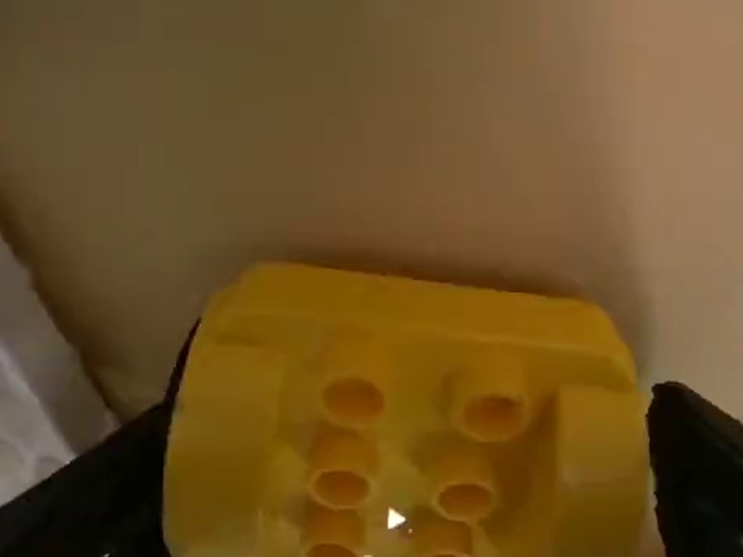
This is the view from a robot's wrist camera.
Query: Which way could the white studded block near (10, 406) slide in the image and risk hitting the yellow block near (369, 419), left or right?
Result: Right
Query: Between the claim that the white studded block near (10, 406) is further left than the yellow block near (369, 419) and the claim that the yellow block near (369, 419) is further left than the white studded block near (10, 406), which is correct, the first claim or the second claim?
Result: The first claim
